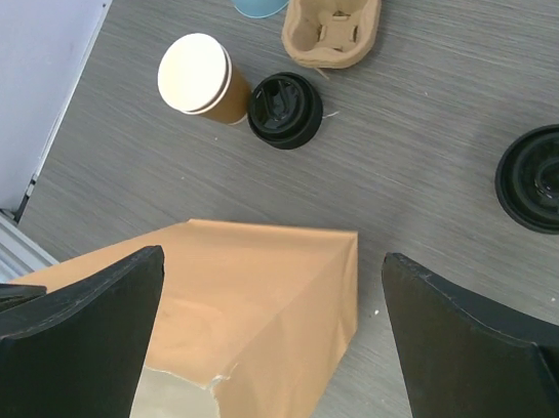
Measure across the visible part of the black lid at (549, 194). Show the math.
Actual size ≈ 8.7 cm
Edges: (549, 125), (549, 233)
Apparent size = 233 - 125 = 108 px
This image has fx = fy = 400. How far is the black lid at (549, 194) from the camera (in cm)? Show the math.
Depth = focal length × actual size / apparent size = 400 × 8.7 / 108 = 32.2 cm
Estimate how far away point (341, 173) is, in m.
0.48
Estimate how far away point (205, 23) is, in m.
0.57
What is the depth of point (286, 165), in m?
0.51
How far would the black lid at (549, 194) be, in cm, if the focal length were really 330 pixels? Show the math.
Depth = focal length × actual size / apparent size = 330 × 8.7 / 108 = 26.6 cm
